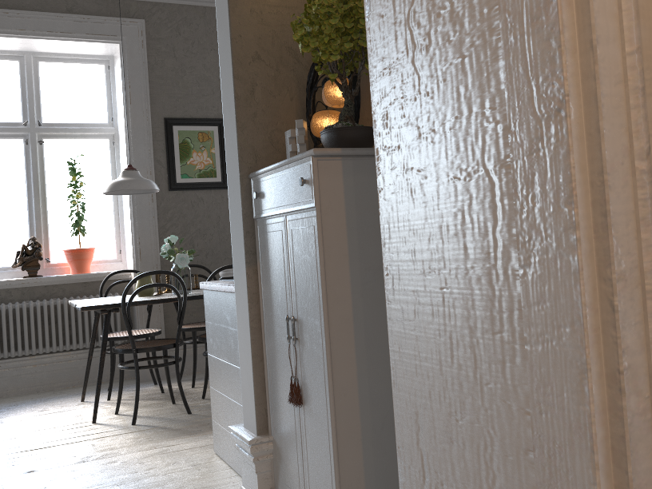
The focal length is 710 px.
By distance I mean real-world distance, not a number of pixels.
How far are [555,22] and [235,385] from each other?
276cm

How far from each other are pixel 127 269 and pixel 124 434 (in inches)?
71.9

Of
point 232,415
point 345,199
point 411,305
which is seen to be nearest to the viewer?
point 411,305

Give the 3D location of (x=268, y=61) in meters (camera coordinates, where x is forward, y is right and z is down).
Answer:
(2.80, -0.23, -0.73)

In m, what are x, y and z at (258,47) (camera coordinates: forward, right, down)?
(2.78, -0.27, -0.78)

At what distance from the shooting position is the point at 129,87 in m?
5.87

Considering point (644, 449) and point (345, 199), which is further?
point (345, 199)

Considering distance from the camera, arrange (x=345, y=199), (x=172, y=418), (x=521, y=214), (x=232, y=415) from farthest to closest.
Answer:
(x=172, y=418) → (x=232, y=415) → (x=345, y=199) → (x=521, y=214)

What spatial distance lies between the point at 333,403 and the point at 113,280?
426 cm

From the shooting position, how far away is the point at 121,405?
16.3 feet

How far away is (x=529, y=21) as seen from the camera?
643mm

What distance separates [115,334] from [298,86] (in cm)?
325

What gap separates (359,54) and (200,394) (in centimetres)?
340

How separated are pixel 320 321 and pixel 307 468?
547 mm

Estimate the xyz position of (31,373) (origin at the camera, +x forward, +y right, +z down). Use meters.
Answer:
(5.74, -2.31, 1.01)

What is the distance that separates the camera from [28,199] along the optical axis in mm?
5948

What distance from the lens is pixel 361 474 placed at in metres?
2.19

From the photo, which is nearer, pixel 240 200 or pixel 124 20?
pixel 240 200

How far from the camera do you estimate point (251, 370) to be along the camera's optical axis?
276 cm

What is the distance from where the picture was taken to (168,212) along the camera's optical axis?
6.00m

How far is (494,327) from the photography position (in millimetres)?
724

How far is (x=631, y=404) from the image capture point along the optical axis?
1.95 feet

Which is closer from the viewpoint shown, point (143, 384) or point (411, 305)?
point (411, 305)
